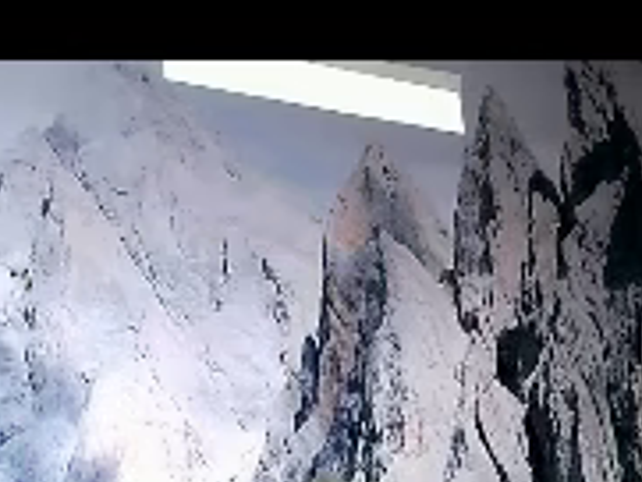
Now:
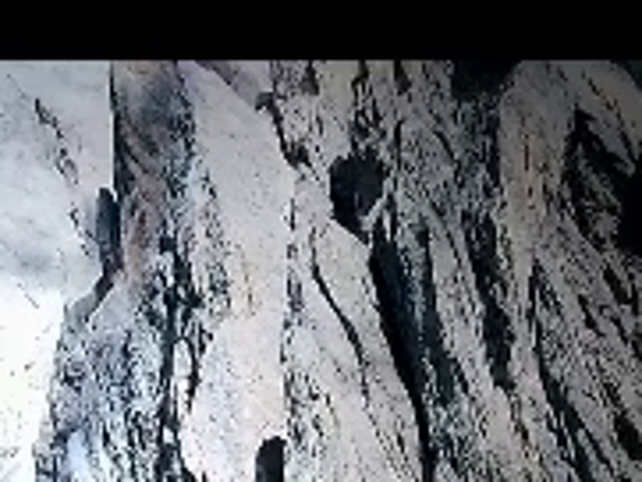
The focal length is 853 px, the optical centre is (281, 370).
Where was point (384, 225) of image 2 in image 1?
[540, 388]
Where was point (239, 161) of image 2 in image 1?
[422, 323]
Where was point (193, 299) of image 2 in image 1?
[373, 435]
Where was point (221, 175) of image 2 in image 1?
[406, 333]
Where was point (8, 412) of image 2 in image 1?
out of view
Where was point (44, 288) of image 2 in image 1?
[252, 415]
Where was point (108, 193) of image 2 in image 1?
[311, 340]
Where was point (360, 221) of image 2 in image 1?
[519, 384]
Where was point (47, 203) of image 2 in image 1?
[263, 345]
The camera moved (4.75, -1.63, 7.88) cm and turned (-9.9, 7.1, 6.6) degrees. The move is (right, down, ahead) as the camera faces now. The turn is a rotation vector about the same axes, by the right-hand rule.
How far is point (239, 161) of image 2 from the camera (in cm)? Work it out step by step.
Match in image 1: (422, 323)
Lens distortion: small
With the camera's turn undone = (422, 323) rotated by (9.9, -7.1, -6.6) degrees = (302, 164)
Parallax in x = 302 - 239 = 63 px
Pixels from centre = 302 - 281 = 21 px
Depth = (focal length * move right - pixels from centre * move ahead) / parallax = (853 * 4.75 - 21 * 7.88) / 63 = (4051.75 - 165.48) / 63 = 3886.27 / 63 = 61.7 cm
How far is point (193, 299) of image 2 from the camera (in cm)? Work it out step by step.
Match in image 1: (373, 435)
Lens distortion: small
With the camera's turn undone = (373, 435) rotated by (9.9, -7.1, -6.6) degrees = (265, 283)
Parallax in x = 265 - 193 = 72 px
Pixels from centre = 265 - 281 = -16 px
Depth = (focal length * move right - pixels from centre * move ahead) / parallax = (853 * 4.75 - (-16) * 7.88) / 72 = (4051.75 - (-126.08)) / 72 = 4177.83 / 72 = 58.0 cm
